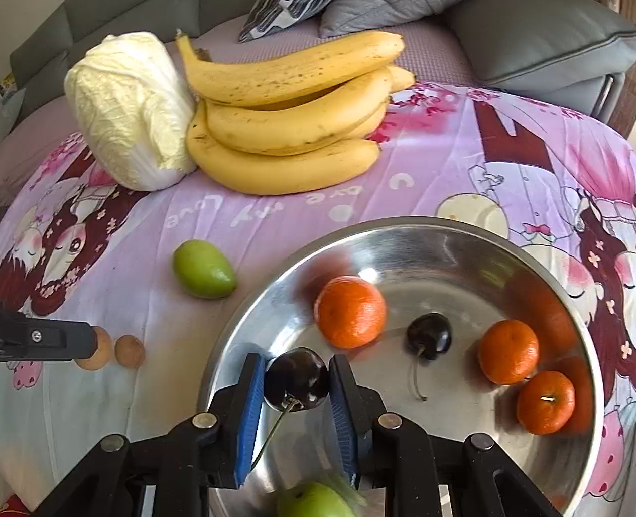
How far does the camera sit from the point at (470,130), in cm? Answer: approximately 27.0 centimetres
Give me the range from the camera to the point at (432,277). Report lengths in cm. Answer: approximately 19.4 centimetres
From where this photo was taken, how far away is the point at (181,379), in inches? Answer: approximately 7.3 inches
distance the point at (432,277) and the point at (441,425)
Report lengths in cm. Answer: approximately 9.4 centimetres
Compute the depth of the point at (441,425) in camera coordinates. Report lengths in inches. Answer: approximately 5.9 inches
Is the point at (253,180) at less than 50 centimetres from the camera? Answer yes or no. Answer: yes
